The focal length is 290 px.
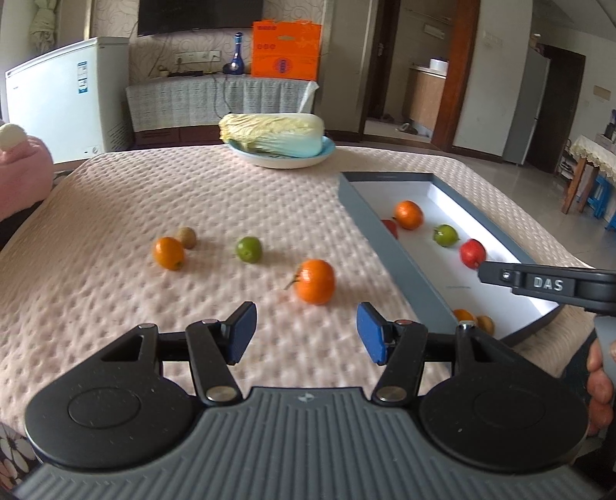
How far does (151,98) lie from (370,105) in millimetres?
2673

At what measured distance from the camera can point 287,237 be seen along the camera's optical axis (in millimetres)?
328

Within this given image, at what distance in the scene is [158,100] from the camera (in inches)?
57.66

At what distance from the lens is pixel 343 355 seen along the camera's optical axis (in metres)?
0.211

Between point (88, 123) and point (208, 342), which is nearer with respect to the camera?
point (208, 342)

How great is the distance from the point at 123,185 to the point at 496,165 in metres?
3.331

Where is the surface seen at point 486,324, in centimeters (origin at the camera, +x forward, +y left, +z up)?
(20.8, -15.6, -7.3)

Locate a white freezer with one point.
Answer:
(57, 96)

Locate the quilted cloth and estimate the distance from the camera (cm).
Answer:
(115, 200), 35.5 cm

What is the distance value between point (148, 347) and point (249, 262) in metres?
0.207

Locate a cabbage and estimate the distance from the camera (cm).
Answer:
[273, 134], 48.2 cm

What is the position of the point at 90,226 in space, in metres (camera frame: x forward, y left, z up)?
(0.299, 0.285, 0.020)

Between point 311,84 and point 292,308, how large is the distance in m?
1.665

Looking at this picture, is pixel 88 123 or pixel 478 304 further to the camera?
pixel 88 123

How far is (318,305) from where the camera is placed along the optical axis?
25.2cm

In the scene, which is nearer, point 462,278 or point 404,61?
point 462,278

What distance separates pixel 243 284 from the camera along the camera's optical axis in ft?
0.860

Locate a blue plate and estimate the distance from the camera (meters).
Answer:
(327, 148), 0.521 meters

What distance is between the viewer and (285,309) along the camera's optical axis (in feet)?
0.803

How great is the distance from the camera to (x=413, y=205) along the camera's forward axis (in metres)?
0.350

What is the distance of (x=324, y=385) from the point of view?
189 mm
